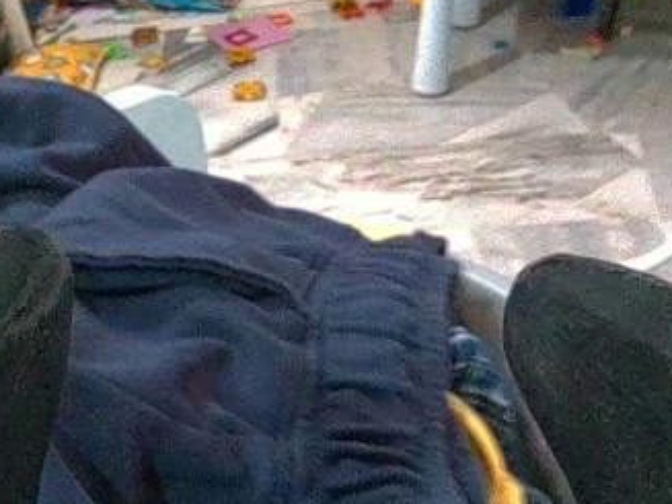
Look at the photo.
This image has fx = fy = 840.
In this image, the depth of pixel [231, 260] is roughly 23.6 cm.
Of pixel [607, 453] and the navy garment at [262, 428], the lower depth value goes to pixel [607, 453].
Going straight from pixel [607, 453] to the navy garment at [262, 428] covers 12.7 cm.
